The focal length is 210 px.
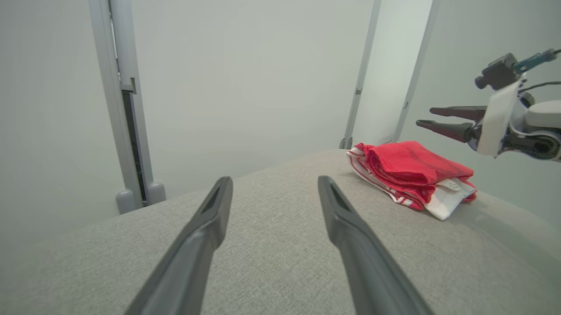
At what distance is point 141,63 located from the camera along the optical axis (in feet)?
1.512

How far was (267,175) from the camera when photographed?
1.386ft

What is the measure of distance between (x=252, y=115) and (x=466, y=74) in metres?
0.923

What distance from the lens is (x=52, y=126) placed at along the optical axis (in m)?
0.393

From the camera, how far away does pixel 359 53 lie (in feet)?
3.377

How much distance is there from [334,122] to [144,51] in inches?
33.99

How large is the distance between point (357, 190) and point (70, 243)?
0.396 metres

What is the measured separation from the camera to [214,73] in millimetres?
583

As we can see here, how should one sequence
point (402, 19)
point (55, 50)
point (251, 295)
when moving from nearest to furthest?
point (251, 295) < point (55, 50) < point (402, 19)

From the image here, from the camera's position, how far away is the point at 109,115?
455mm

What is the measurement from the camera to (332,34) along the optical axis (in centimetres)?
85.4

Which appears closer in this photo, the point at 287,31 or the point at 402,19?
the point at 287,31

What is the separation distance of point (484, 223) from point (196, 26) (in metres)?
0.705

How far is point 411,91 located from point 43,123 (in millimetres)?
1323

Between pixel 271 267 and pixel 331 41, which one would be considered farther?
pixel 331 41

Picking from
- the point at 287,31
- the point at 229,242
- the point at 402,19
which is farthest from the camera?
the point at 402,19

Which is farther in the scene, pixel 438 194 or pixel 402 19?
pixel 402 19

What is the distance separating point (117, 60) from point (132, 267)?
44.8 cm

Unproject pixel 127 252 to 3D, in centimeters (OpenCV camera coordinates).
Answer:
(-15.4, 8.5, 21.2)

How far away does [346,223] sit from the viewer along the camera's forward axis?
0.078m

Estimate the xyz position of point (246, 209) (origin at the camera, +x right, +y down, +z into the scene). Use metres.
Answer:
(-0.046, 0.057, 0.295)

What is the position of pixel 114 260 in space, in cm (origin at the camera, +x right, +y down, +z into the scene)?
(-15.9, 8.9, 20.1)

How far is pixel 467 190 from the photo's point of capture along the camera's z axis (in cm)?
32.2
